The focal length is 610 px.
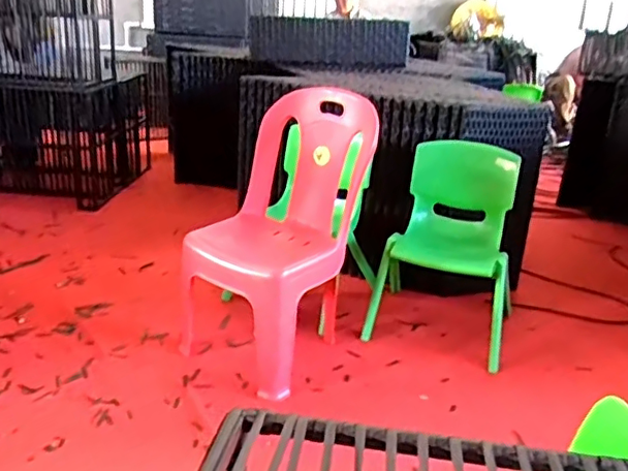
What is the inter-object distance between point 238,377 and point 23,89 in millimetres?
1631

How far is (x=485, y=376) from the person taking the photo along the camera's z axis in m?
1.568

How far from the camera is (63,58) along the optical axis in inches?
97.53

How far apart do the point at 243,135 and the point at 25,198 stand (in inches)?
47.24

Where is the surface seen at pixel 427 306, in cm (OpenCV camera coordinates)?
(33.5, 20.9, 181.3)

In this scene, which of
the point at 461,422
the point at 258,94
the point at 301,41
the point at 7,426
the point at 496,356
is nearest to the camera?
the point at 7,426

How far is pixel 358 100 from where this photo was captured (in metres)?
1.472

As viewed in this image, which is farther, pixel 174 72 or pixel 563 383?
pixel 174 72

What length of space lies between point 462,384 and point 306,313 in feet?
1.523

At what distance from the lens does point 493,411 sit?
4.703 feet

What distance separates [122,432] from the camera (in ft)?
4.232

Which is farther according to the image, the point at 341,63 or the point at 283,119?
the point at 341,63

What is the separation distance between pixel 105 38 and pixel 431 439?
249.6 centimetres

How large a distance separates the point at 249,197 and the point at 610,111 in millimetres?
1560

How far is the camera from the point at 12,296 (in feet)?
5.946

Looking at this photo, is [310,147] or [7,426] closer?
[7,426]

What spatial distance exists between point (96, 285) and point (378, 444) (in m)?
1.528

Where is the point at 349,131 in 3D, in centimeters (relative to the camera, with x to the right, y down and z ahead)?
(8.8, -25.7, 151.6)

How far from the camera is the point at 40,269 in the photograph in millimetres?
1979

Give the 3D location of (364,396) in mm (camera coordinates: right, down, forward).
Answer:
(121, 389, 1484)

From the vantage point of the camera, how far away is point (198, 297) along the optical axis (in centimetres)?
177.7

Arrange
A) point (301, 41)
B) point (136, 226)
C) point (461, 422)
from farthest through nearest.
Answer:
point (301, 41), point (136, 226), point (461, 422)

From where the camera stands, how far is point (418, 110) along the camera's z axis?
1.779 metres
